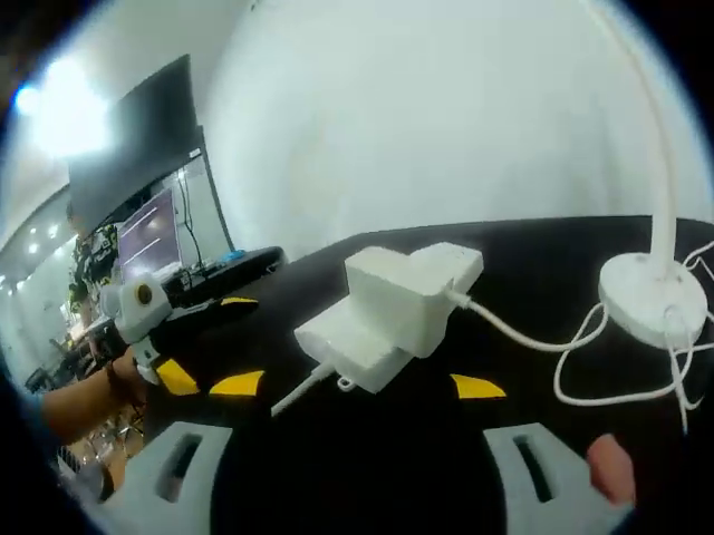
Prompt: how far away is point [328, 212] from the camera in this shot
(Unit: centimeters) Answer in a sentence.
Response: Seen from the camera, point [328, 212] lies at a depth of 90.7 cm.

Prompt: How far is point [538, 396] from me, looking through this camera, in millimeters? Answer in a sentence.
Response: Along the camera's viewing axis, point [538, 396] is 89 mm out.

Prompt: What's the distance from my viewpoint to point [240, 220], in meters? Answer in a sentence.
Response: The distance between the lens and point [240, 220] is 1.721 m.

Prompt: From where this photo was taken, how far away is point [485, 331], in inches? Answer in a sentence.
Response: The distance from the camera to point [485, 331] is 6.4 in.

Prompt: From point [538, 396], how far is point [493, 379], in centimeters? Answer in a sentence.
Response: The segment joining point [538, 396] and point [493, 379] has a length of 3.3 cm.

